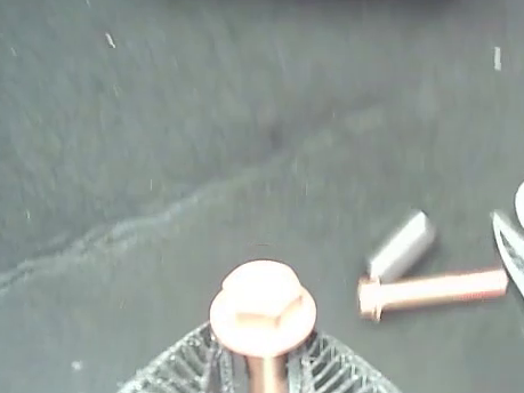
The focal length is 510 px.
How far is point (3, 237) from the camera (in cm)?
28.4
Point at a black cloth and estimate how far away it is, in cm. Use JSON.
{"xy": [122, 137], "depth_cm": 27.1}
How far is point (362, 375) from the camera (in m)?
0.107
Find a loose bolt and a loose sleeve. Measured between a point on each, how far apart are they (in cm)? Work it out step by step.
Loose bolt: at (433, 291), depth ≈ 26.3 cm
Loose sleeve: at (400, 242), depth ≈ 26.2 cm
Gap across the image ≈ 3.0 cm
Depth gap = 26.3 - 26.2 = 0.1 cm
Distance = sqrt(gap across the image^2 + depth gap^2) = sqrt(3.0^2 + 0.1^2) = 3.0 cm
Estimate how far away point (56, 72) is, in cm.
27.1
